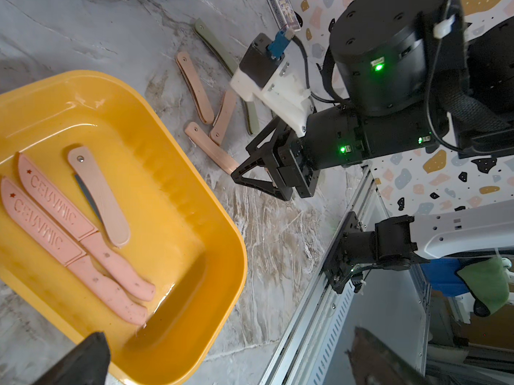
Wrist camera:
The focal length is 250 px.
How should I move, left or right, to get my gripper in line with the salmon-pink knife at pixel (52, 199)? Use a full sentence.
With the gripper as reference, the salmon-pink knife at pixel (52, 199) sits to the left.
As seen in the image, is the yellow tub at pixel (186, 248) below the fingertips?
No.
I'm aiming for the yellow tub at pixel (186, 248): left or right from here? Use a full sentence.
The yellow tub at pixel (186, 248) is positioned to the gripper's left.
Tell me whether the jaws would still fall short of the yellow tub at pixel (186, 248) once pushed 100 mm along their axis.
Yes.
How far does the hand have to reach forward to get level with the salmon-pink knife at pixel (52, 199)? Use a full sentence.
In the pointing direction, the distance still to close between the jaws and the salmon-pink knife at pixel (52, 199) is 13.3 cm.
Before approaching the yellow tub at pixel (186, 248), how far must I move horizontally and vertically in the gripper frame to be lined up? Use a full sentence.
Aligning the claw with the yellow tub at pixel (186, 248) in the tool frame takes 5.2 cm left and 9.3 cm down.
